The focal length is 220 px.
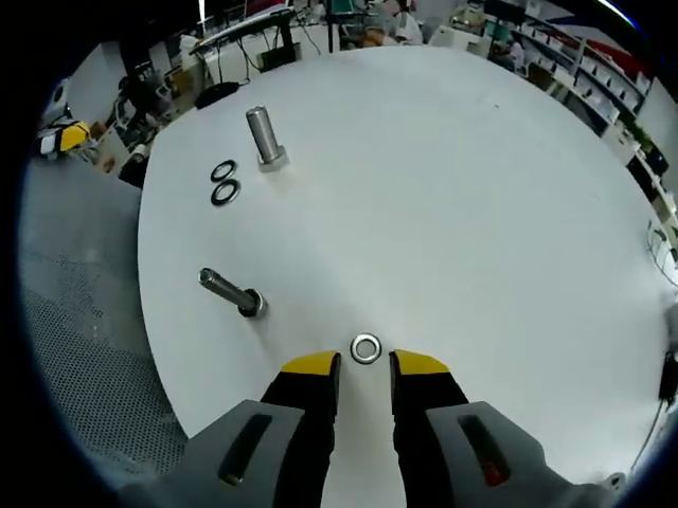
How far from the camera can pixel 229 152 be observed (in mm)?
228

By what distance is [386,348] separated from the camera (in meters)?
0.127

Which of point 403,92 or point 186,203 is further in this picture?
point 403,92

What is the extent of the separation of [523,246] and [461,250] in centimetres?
6.7

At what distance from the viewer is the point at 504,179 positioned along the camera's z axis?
0.193 m

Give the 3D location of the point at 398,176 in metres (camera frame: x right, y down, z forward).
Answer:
(0.039, -0.069, 0.192)

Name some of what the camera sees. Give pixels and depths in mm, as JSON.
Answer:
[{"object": "threaded stud", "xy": [264, 138], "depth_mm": 172}, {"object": "silver washer", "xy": [366, 348], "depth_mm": 127}, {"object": "white table", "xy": [445, 192], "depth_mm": 183}]

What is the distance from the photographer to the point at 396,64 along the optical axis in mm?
383

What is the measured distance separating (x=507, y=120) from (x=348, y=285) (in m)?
0.378

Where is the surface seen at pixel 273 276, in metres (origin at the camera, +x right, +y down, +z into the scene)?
(-0.058, 0.017, 0.151)

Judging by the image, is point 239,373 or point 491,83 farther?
point 491,83

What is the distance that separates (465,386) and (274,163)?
0.794 feet

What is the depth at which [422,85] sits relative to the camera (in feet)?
1.015

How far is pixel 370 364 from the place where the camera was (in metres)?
0.122

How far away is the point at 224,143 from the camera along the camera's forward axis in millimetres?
241

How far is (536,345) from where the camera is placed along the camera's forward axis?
0.384 ft

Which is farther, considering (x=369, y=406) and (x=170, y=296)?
(x=170, y=296)

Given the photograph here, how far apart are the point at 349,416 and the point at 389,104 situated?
348 mm
